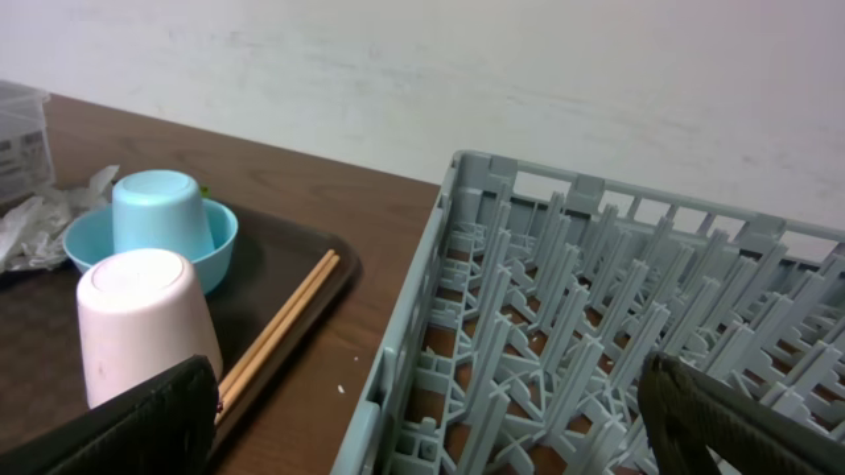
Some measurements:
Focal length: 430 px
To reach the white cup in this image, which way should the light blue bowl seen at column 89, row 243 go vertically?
Down
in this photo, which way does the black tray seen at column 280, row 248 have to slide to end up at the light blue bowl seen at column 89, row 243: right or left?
Left
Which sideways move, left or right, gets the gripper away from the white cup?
Right
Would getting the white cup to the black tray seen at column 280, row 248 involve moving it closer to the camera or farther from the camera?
Farther
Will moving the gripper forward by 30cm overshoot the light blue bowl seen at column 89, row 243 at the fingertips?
Yes
